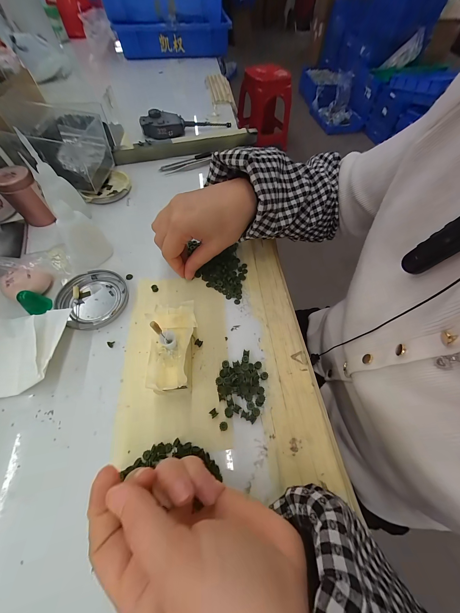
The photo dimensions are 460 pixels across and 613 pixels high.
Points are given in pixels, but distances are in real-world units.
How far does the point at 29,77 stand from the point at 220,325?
625 millimetres

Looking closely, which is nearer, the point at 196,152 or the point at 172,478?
the point at 172,478

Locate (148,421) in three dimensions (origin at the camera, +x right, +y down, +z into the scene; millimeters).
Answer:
(-76, 107, 203)

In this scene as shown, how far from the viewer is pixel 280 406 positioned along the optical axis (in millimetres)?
212

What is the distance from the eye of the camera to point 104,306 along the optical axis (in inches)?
10.22

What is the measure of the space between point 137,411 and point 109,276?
170 mm

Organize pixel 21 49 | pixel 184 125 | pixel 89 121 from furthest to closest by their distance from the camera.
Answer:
pixel 21 49 → pixel 184 125 → pixel 89 121

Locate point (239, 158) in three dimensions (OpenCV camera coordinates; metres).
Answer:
(0.010, -0.142, 0.207)

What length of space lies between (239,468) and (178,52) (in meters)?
1.16

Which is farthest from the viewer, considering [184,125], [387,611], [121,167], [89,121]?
[184,125]

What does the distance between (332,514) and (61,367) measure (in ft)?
0.84

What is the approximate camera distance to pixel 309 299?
1.14m

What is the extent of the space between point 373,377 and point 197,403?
0.17 metres

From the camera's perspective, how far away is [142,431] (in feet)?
0.65

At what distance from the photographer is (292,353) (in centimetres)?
23.8

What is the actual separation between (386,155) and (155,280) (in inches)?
12.07

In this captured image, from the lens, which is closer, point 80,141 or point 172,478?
point 172,478

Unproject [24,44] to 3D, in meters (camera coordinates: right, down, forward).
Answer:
(-0.517, -0.661, 0.549)

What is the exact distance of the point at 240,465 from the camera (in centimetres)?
18.9

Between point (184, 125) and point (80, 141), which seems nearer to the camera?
point (80, 141)

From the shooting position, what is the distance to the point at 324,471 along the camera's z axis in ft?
0.61

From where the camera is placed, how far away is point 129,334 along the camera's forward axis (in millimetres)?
245

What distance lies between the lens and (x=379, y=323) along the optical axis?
21.0 centimetres
